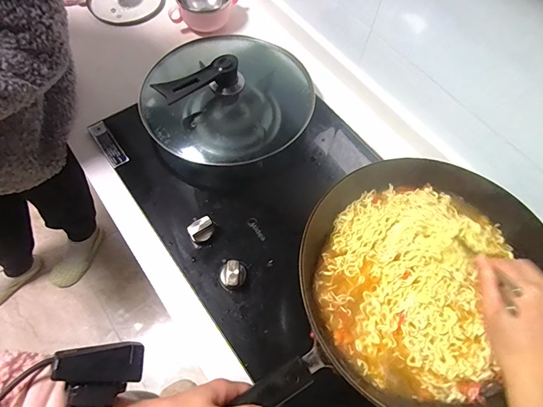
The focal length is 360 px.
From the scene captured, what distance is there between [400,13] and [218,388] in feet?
1.96

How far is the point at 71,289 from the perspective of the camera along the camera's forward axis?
1.24 m

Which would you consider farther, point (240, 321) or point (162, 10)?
point (162, 10)

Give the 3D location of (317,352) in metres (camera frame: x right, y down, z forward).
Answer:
(0.050, 0.163, 0.390)

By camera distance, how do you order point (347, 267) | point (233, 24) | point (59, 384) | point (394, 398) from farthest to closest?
point (233, 24) → point (347, 267) → point (394, 398) → point (59, 384)

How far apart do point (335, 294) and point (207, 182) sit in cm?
31.6

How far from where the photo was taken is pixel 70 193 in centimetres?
95.4

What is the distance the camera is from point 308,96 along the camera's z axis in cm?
66.7

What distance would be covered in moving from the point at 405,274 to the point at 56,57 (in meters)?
0.57

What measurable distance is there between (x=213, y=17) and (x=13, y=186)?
21.13 inches

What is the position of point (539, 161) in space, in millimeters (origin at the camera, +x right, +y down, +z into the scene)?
(388, -61, 528)

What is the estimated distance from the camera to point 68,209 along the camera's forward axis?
995 mm

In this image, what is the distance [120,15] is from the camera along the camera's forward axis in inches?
32.68

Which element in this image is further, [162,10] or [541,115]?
[162,10]

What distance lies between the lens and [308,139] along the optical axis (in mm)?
682

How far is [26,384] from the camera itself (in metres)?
0.28

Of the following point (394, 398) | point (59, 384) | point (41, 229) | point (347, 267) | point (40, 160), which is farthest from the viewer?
point (41, 229)

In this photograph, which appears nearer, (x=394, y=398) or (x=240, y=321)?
(x=394, y=398)

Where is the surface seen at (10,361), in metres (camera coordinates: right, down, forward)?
(-0.218, 0.132, 0.293)

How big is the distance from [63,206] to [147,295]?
44.2 cm

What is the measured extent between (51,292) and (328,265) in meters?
1.16

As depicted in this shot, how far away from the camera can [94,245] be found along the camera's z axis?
1.26m

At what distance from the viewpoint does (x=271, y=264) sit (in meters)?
0.58
